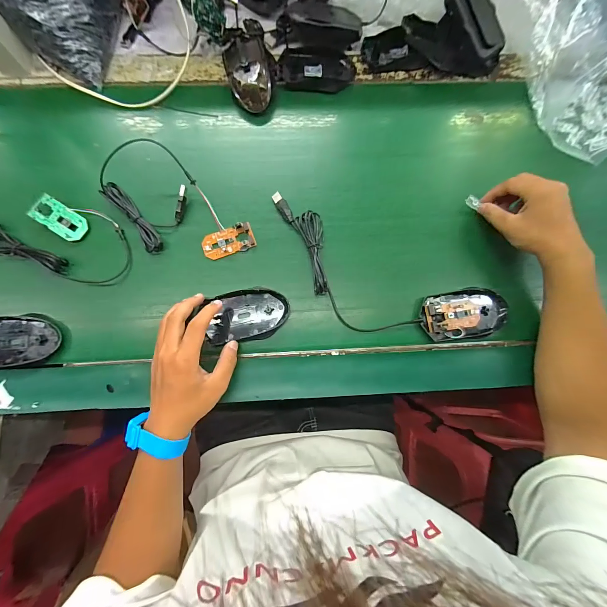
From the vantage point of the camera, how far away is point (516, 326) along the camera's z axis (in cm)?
41.9

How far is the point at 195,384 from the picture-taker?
1.006ft

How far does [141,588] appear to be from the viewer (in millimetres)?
300

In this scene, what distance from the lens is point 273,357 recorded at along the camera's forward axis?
371mm

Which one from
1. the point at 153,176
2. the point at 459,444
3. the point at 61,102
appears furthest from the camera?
the point at 459,444

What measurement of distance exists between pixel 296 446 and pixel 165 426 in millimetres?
221

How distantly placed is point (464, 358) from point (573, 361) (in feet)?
0.345

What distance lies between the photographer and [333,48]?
17.65 inches

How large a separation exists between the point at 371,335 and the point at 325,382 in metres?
0.086

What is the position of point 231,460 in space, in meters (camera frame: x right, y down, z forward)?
(-0.115, 0.250, 0.462)

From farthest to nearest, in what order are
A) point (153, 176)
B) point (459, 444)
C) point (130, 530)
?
point (459, 444) > point (153, 176) > point (130, 530)

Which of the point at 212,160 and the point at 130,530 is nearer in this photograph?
the point at 130,530

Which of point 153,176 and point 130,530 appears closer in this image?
point 130,530

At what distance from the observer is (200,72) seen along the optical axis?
1.440 feet

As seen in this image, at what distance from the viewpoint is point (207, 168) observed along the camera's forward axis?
1.333ft

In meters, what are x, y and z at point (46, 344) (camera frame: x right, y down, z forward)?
(-0.319, 0.050, 0.361)

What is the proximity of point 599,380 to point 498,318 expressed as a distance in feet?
0.367

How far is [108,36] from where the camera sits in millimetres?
430

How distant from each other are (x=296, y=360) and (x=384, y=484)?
0.218 meters

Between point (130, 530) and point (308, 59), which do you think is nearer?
point (130, 530)

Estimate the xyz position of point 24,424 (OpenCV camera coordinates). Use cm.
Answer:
(-40.0, 17.3, 41.7)

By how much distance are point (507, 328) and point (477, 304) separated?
3.67 inches

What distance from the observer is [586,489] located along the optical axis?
0.268 m
